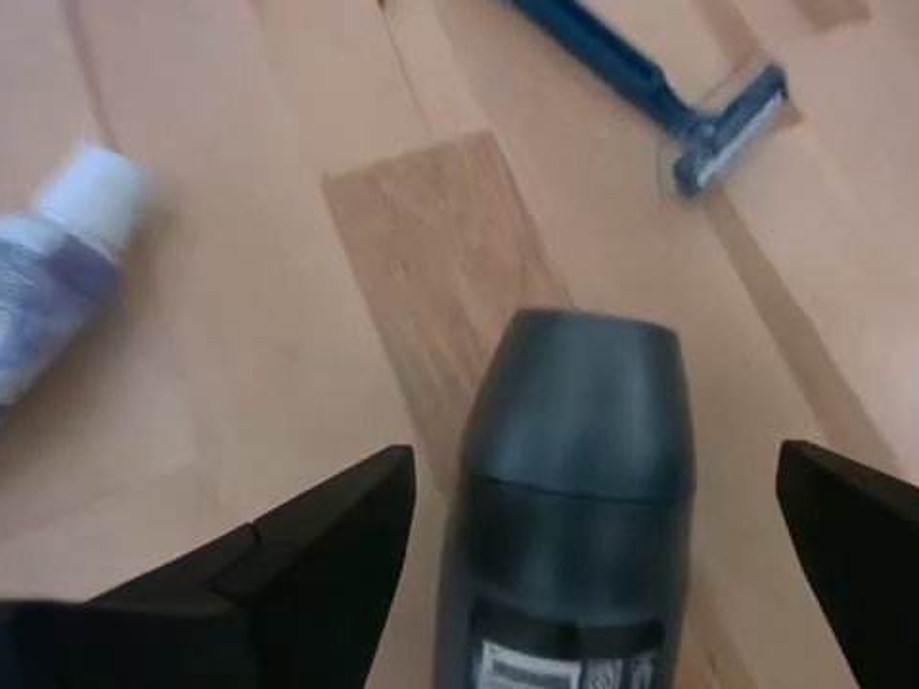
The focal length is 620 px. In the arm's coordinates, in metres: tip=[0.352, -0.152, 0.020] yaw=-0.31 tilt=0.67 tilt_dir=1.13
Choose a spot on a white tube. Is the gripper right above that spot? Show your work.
White tube: pixel (18, 288)
Spot straight below the gripper: (605, 459)
Gap right in the picture ≈ -0.111 m
Gap up in the picture ≈ 0.032 m
Picture right, in the arm's axes = (cos(yaw), sin(yaw)) = (cos(-0.31), sin(-0.31)) = (0.952, -0.305)
Picture up, in the arm's axes = (-sin(yaw), cos(yaw)) = (0.305, 0.952)
Move = gap right × picture right + gap up × picture up = -0.111 × (0.952, -0.305) + 0.032 × (0.305, 0.952) = (-0.096, 0.064) m
Target = tip + move = (0.352, -0.152) + (-0.096, 0.064) = (0.256, -0.088) m
Distance to move = √((-0.096)² + 0.064²) = 0.115 m
Lined up (within 0.02 m)? 0.115 ≥ 0.02, so no
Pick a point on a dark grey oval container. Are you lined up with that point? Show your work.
Dark grey oval container: pixel (567, 487)
Spot straight below the gripper: (605, 459)
Gap right in the picture ≈ -0.008 m
Gap up in the picture ≈ -0.006 m
Picture right, in the arm's axes = (cos(yaw), sin(yaw)) = (cos(-0.31), sin(-0.31)) = (0.952, -0.305)
Picture up, in the arm's axes = (-sin(yaw), cos(yaw)) = (0.305, 0.952)
Move = gap right × picture right + gap up × picture up = -0.008 × (0.952, -0.305) + (-0.006) × (0.305, 0.952) = (-0.009, -0.003) m
Target = tip + move = (0.352, -0.152) + (-0.009, -0.003) = (0.343, -0.155) m
Distance to move = √((-0.009)² + (-0.003)²) = 0.009 m
Lined up (within 0.02 m)? 0.009 < 0.02, so yes
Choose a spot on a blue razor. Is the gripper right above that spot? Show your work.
Blue razor: pixel (669, 96)
Spot straight below the gripper: (605, 459)
Gap right in the picture ≈ 0.027 m
Gap up in the picture ≈ 0.106 m
Picture right, in the arm's axes = (cos(yaw), sin(yaw)) = (cos(-0.31), sin(-0.31)) = (0.952, -0.305)
Picture up, in the arm's axes = (-sin(yaw), cos(yaw)) = (0.305, 0.952)
Move = gap right × picture right + gap up × picture up = 0.027 × (0.952, -0.305) + 0.106 × (0.305, 0.952) = (0.058, 0.093) m
Target = tip + move = (0.352, -0.152) + (0.058, 0.093) = (0.410, -0.059) m
Distance to move = √(0.058² + 0.093²) = 0.110 m
Lined up (within 0.02 m)? 0.110 ≥ 0.02, so no
